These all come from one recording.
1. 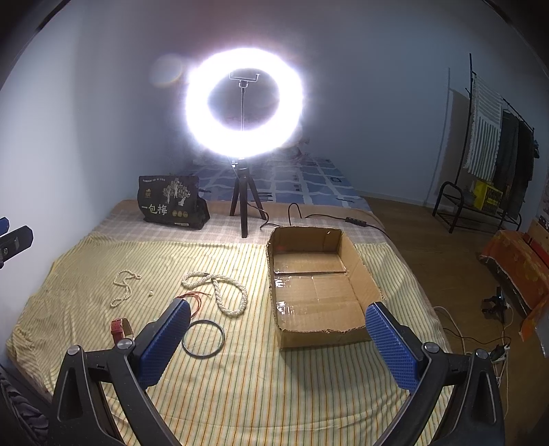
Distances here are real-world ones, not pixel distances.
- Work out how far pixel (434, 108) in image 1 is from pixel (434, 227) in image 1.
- Approximately 1.152 m
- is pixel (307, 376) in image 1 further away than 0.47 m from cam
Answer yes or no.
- No
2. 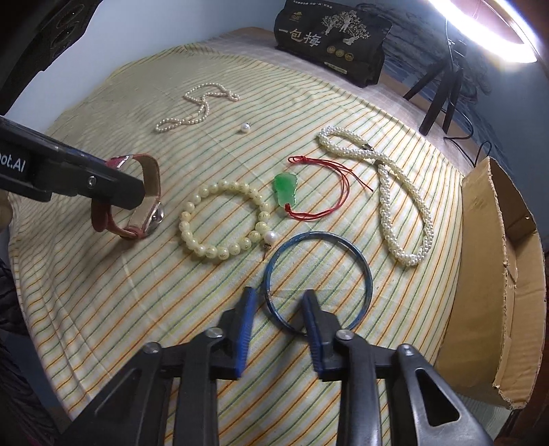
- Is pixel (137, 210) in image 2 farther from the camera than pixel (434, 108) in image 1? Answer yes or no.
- No
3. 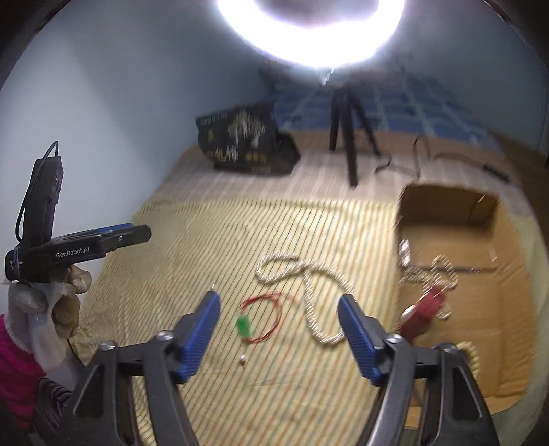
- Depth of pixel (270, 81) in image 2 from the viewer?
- Approximately 0.228 m
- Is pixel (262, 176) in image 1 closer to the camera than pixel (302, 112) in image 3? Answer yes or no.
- No
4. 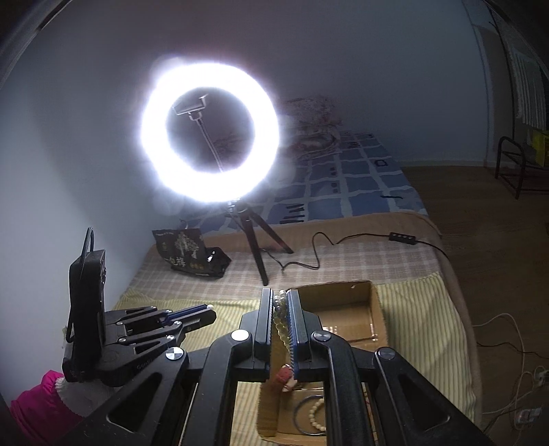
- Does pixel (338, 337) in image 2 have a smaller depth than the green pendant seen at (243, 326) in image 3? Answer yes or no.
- Yes
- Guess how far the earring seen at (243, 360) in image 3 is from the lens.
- Approximately 0.216 m
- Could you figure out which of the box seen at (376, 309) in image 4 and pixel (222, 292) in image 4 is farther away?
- Pixel (222, 292) in image 4
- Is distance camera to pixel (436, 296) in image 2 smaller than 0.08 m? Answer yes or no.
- No
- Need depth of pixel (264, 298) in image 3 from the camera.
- Approximately 0.259 m
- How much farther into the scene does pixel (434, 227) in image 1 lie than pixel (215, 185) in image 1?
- Approximately 0.513 m
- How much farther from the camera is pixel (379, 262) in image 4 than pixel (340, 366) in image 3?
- 0.242 m
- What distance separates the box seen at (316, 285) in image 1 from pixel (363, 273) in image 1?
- Approximately 0.095 m
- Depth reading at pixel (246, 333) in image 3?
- Approximately 0.236 m
